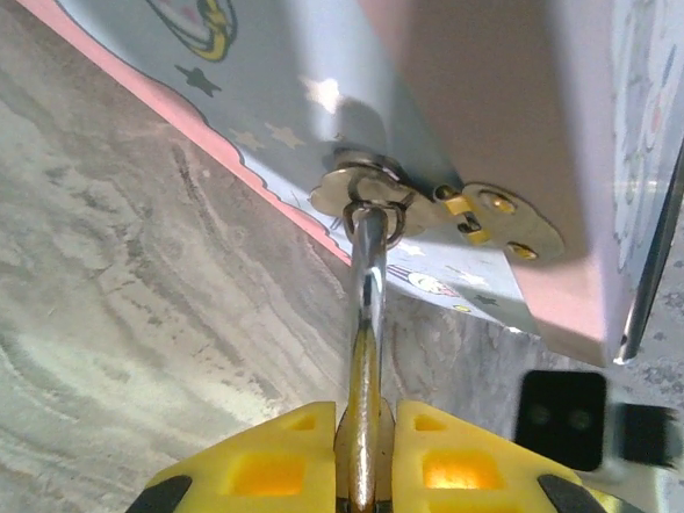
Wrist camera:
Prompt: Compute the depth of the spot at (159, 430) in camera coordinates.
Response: 4.2 in

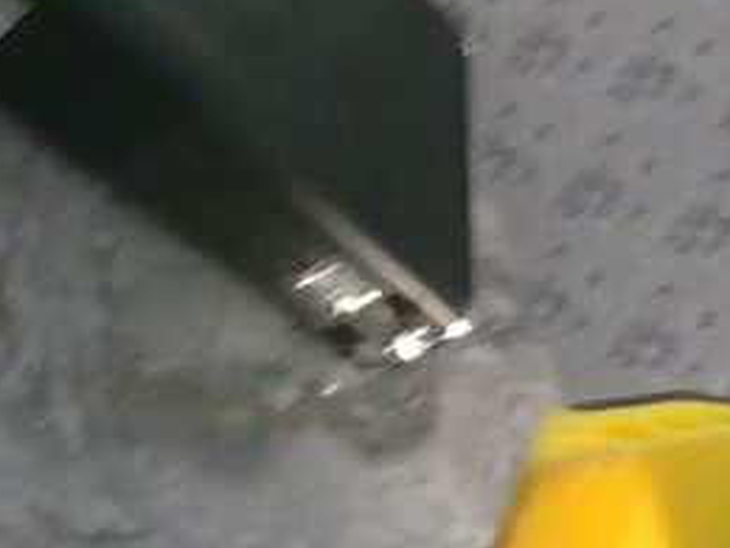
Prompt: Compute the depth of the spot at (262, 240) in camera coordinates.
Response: 16.5 in

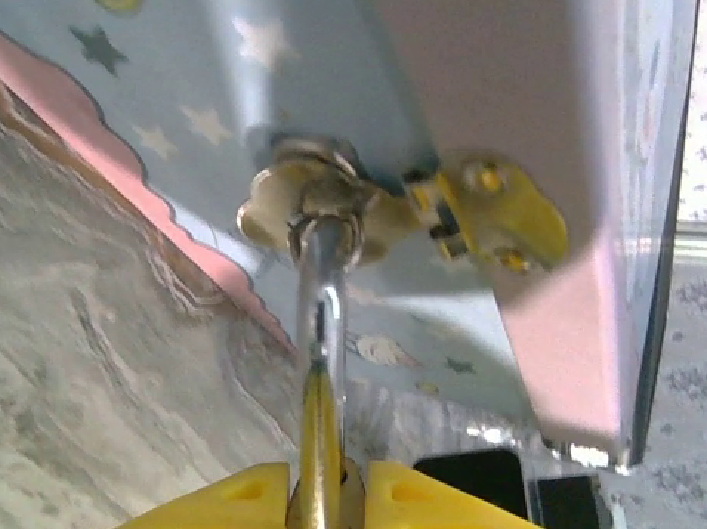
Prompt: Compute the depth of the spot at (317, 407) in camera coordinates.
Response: 2.8 in

